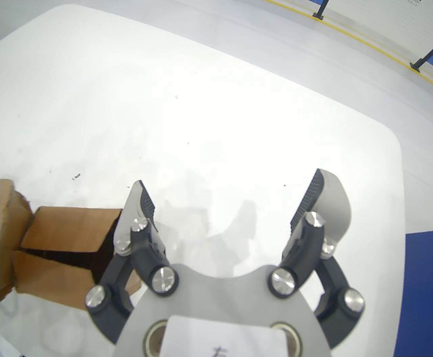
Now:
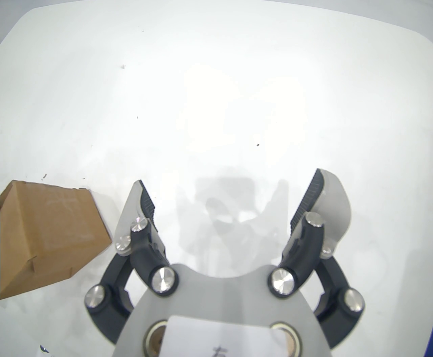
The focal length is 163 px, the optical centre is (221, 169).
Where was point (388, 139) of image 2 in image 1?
[365, 196]
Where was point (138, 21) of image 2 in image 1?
[190, 64]
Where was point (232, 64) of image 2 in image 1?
[266, 122]
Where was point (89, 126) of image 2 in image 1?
[139, 139]
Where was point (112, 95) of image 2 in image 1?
[164, 118]
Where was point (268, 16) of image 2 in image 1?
[291, 94]
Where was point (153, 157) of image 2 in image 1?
[202, 180]
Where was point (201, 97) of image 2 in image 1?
[243, 141]
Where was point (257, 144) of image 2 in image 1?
[284, 186]
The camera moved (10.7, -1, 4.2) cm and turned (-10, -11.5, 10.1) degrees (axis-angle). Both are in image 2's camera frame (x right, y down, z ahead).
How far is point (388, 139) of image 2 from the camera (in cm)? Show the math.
Same point in image 1: (365, 196)
Lens distortion: too large to triangulate
Depth ≈ 17.7 cm
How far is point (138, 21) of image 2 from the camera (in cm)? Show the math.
Same point in image 1: (190, 64)
Lens distortion: too large to triangulate
Depth ≈ 27.5 cm
